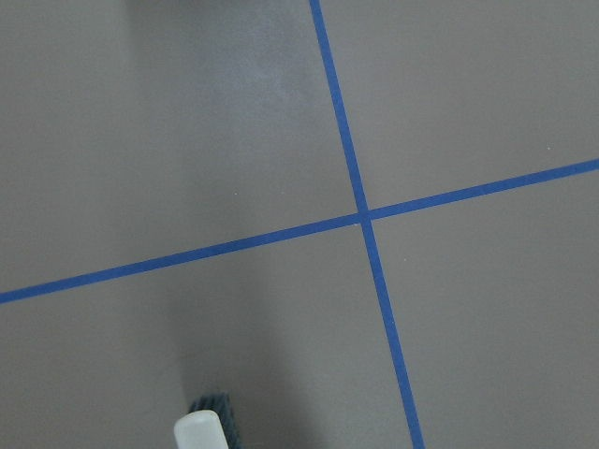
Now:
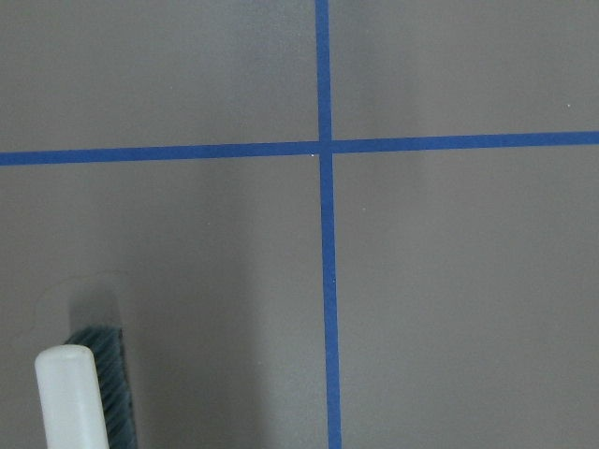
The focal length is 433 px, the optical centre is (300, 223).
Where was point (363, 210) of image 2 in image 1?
[404, 260]
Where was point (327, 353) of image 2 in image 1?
[399, 384]
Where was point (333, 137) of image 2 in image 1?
[369, 208]
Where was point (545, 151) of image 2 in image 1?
[539, 186]
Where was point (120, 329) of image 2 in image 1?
[227, 394]
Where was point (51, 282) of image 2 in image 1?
[165, 366]
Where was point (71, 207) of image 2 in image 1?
[173, 301]
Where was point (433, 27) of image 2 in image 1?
[428, 110]
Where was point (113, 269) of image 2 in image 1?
[214, 345]
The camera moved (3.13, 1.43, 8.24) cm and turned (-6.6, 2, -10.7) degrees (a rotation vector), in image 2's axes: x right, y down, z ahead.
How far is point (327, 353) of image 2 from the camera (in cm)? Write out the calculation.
In image 1: (399, 384)
Lens distortion: small
Without the rotation = (399, 384) rotated by (6.6, -2, 10.7) degrees = (354, 342)
Disparity in x = 354 − 327 = 27 px
Pixels from centre = 354 − 300 = 54 px
Depth = (focal length × move right − pixels from centre × move ahead) ÷ disparity = (433 × 3.13 − 54 × 8.24) ÷ 27 = (1355.29 − 444.96) ÷ 27 = 910.33 ÷ 27 = 33.7 cm
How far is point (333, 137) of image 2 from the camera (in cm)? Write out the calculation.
In image 1: (369, 208)
Lens distortion: small
Without the rotation = (369, 208) rotated by (6.6, -2, 10.7) degrees = (360, 170)
Disparity in y = 170 − 137 = 33 px
Pixels from centre = 170 − 223 = -53 px
Depth = (focal length × move down − pixels from centre × move ahead) ÷ disparity = (433 × 1.43 − (-53) × 8.24) ÷ 33 = (619.19 − (-436.72)) ÷ 33 = 1055.91 ÷ 33 = 32.0 cm
